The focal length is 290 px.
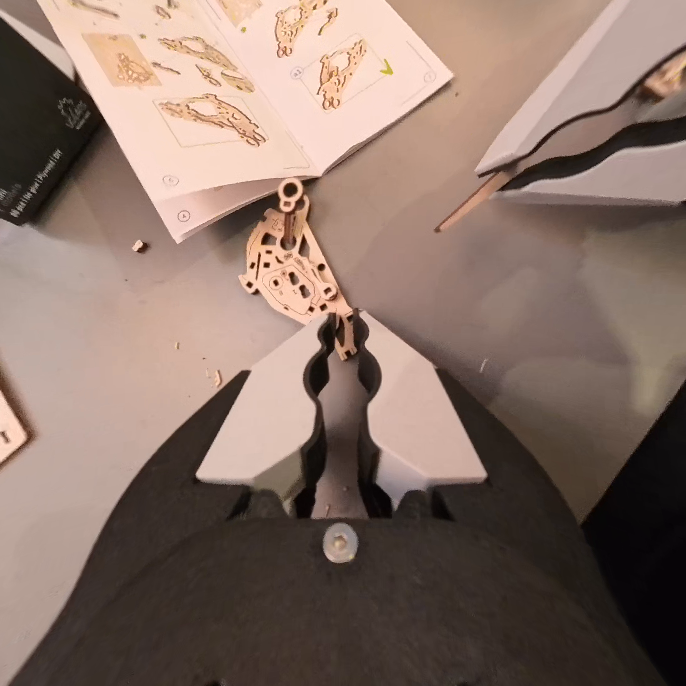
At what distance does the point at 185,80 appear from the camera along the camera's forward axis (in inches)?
6.05

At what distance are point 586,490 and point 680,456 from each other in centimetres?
4.2

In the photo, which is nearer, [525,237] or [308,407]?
[308,407]

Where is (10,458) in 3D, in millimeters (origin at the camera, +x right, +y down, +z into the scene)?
(-206, 72, 178)

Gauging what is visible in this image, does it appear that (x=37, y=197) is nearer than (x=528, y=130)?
No

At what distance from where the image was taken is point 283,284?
162 mm

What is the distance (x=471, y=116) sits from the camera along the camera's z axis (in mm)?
156

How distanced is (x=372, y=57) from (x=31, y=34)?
248 millimetres

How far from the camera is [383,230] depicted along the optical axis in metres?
0.158

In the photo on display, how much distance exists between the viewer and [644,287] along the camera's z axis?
136 mm

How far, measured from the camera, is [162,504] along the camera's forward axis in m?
0.058

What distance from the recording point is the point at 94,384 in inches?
6.89

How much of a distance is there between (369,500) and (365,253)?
0.129 metres

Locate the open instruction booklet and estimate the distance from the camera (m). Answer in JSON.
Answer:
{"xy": [230, 93], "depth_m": 0.162}

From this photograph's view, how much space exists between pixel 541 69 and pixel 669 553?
240mm

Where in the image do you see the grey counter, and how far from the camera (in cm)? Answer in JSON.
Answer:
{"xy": [111, 315], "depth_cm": 17.8}

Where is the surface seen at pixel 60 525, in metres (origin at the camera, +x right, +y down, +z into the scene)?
(-0.166, 0.107, 0.169)

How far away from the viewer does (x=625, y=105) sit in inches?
5.66

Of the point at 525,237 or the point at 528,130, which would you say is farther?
the point at 525,237
